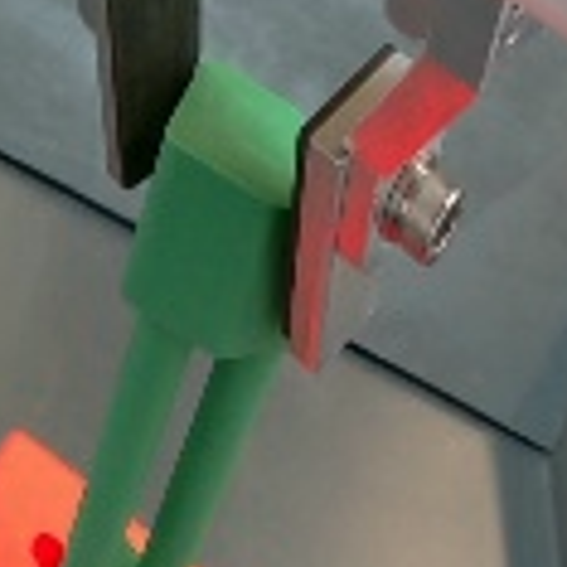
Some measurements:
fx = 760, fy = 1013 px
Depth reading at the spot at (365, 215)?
4.4 inches
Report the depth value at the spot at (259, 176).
5.1 inches
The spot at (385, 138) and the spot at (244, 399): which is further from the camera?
the spot at (244, 399)
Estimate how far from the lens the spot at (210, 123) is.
5.3 inches
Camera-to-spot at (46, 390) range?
15.7 inches
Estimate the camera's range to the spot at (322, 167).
4.4 inches
